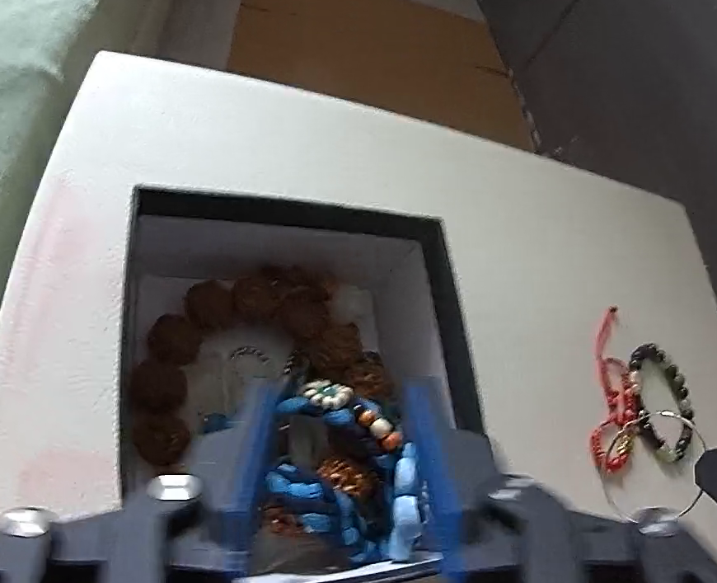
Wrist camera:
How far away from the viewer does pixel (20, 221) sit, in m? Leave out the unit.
0.185
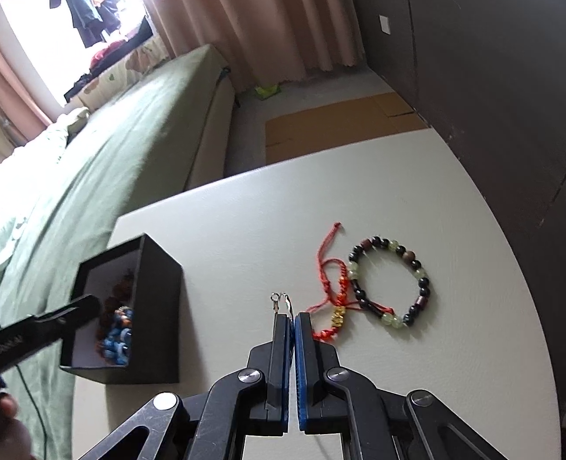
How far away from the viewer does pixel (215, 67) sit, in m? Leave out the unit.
1.113
